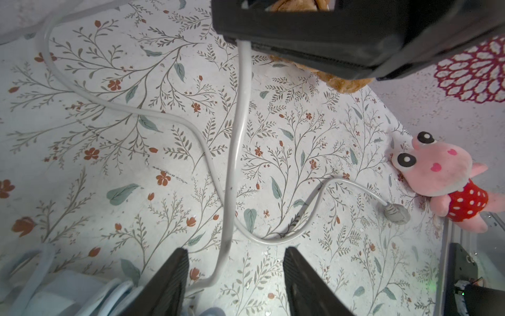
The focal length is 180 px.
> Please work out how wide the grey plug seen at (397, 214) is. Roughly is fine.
46 mm
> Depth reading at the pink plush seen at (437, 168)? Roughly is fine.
343 mm
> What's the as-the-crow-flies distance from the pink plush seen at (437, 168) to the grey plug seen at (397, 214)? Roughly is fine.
125 mm
